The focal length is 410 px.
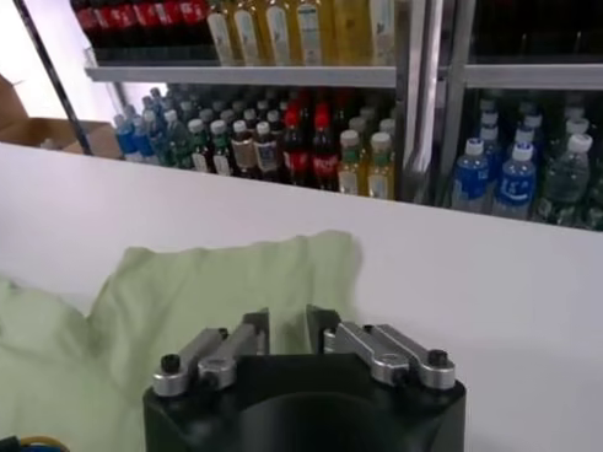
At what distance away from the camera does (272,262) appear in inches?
11.05

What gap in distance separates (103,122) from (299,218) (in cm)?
224.2

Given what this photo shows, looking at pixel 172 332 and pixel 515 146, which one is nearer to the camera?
pixel 172 332

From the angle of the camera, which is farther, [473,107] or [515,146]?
[473,107]

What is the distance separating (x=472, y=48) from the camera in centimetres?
72.0

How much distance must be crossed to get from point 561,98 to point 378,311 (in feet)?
2.752

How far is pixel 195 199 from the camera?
1.169 feet

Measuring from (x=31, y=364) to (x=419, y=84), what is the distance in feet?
2.128

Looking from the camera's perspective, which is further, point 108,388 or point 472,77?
point 472,77

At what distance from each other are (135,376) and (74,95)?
2457mm

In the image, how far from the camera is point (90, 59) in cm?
112.5

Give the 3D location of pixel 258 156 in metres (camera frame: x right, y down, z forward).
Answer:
(-0.109, -0.174, 1.021)

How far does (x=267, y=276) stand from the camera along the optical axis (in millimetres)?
269

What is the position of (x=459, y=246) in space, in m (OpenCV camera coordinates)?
(0.103, 0.013, 0.270)

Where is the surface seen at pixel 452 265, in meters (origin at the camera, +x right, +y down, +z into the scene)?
(0.094, 0.025, 0.257)

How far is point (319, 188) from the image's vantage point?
100.2 centimetres

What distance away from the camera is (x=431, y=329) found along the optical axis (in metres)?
0.223

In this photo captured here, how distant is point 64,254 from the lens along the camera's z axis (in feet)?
1.047

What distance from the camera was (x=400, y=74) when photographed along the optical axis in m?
0.686

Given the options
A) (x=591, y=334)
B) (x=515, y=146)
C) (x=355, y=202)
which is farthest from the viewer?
(x=515, y=146)

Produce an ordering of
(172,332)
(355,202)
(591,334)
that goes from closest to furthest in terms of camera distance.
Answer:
1. (591,334)
2. (172,332)
3. (355,202)

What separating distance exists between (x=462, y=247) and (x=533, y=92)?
781 mm

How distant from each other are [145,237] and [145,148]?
977 millimetres
